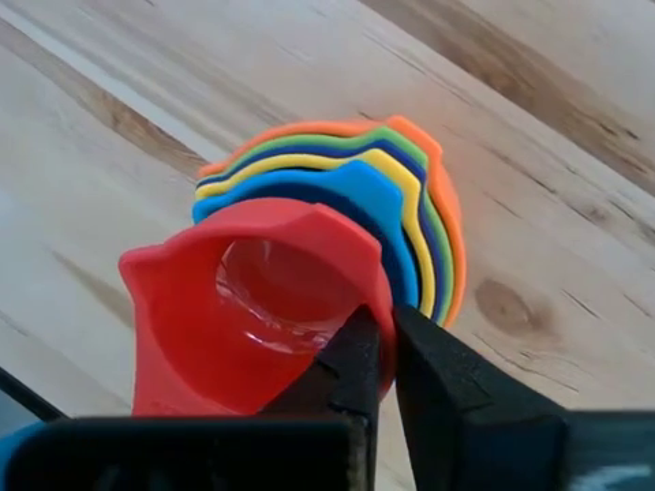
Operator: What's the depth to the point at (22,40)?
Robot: 8.4 in
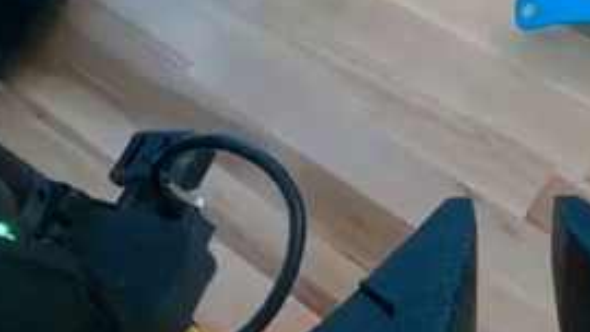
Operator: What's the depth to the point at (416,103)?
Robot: 20.2 in
